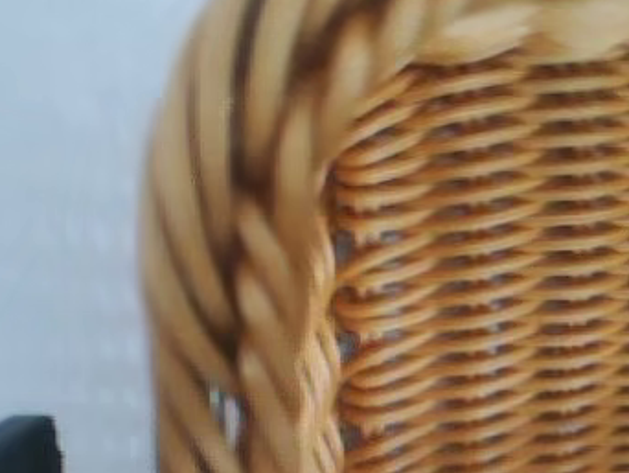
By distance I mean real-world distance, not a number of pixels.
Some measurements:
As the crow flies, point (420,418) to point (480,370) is 0.016 m.
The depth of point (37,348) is 0.181 m.
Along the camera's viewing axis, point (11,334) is 0.179 m out.
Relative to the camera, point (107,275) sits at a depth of 0.180 m.
